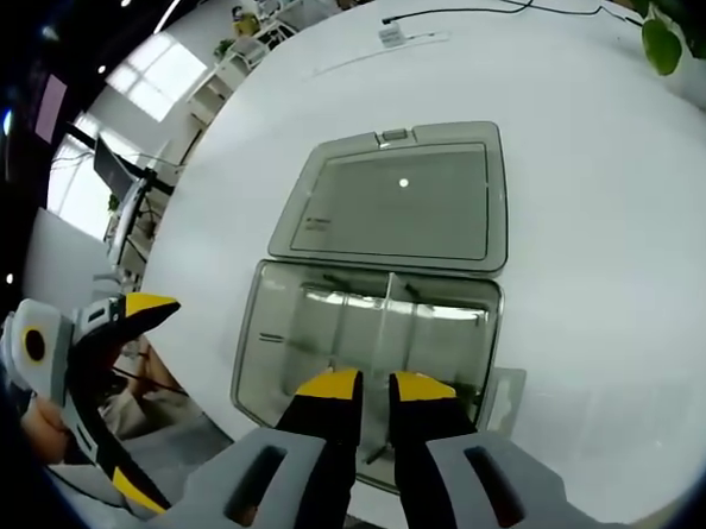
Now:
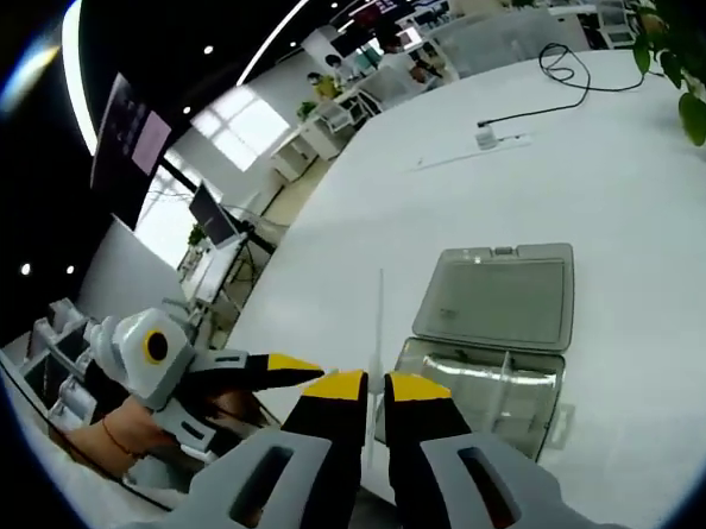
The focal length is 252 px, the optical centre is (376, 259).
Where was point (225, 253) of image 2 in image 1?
[127, 206]
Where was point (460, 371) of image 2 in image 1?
[342, 303]
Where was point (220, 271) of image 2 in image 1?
[123, 226]
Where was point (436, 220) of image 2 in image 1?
[323, 121]
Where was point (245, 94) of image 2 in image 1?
[162, 41]
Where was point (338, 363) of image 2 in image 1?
[216, 306]
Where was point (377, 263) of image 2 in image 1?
[255, 179]
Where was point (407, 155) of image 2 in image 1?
[306, 66]
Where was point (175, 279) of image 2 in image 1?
[103, 252]
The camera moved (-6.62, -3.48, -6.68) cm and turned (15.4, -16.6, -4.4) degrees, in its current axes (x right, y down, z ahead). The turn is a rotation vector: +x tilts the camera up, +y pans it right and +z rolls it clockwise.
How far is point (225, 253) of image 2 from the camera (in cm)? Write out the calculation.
Match in image 1: (127, 206)
Lens distortion: too large to triangulate
Depth by eye: about 82.6 cm
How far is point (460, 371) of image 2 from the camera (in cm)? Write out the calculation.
Match in image 1: (342, 303)
Lens distortion: too large to triangulate
Depth by eye: about 23.9 cm
